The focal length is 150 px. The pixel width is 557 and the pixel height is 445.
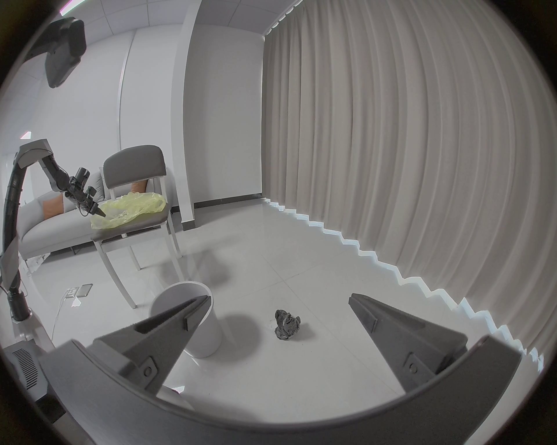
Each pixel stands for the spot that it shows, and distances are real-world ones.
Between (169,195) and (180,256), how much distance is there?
44.64 inches

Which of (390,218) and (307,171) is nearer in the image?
(390,218)

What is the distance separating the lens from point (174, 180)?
170.1cm

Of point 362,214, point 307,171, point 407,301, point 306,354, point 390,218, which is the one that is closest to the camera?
point 306,354

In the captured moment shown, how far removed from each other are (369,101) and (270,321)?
4.854ft

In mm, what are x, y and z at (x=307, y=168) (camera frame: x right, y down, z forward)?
(308, -571, 1503)

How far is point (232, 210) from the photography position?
1956 mm

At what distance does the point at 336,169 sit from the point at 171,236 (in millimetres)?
1614

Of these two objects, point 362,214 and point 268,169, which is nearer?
point 362,214

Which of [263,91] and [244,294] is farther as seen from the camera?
[263,91]

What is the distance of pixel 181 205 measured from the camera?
4.319 ft

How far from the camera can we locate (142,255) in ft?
3.159

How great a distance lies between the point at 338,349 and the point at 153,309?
2.284 feet

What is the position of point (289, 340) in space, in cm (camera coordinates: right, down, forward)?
(4.3, 47.8, 51.4)

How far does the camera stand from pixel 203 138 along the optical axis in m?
1.763

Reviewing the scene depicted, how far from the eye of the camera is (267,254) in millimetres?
1081

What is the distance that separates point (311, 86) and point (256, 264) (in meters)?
1.726

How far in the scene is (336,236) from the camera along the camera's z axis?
4.374 ft

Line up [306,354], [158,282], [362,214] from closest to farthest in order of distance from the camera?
[306,354] < [158,282] < [362,214]

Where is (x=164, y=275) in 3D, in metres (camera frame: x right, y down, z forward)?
(-0.741, 0.344, 0.807)

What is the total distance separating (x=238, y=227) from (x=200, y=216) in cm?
67.0

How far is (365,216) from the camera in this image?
40.65 inches

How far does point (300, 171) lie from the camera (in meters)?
1.563
